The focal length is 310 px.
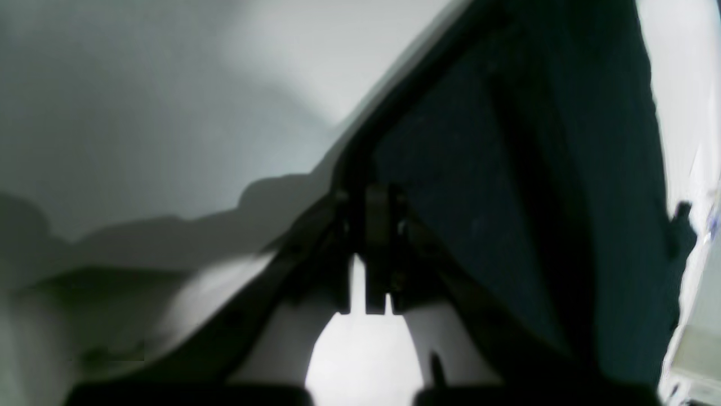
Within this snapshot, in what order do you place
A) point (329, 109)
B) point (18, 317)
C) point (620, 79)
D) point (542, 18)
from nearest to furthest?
point (18, 317), point (329, 109), point (542, 18), point (620, 79)

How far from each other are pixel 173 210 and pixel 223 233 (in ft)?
0.056

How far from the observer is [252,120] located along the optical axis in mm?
105

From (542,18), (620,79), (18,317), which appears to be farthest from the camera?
(620,79)

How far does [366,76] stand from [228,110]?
0.190 ft

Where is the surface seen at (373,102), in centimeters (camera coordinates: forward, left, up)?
(13.0, -0.3, 4.4)

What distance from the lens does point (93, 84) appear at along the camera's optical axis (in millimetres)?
81

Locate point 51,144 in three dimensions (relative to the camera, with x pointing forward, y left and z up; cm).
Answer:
(7.8, 8.2, 1.6)

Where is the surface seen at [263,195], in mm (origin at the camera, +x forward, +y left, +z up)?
(110, 37, 4)

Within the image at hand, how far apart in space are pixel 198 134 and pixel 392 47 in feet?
0.288

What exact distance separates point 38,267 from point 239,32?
88 millimetres

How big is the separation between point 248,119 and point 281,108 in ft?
0.041

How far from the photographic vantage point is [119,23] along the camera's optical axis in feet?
0.272

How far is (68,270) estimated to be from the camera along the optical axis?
8.4 centimetres

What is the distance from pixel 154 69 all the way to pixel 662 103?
1.511ft

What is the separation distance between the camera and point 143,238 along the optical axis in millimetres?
92

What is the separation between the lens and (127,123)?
0.284ft

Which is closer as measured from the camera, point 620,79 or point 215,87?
point 215,87

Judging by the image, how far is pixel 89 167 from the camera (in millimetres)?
83

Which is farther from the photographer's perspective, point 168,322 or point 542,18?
point 542,18

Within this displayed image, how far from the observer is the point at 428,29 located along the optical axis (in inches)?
5.68

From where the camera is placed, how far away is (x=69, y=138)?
80mm
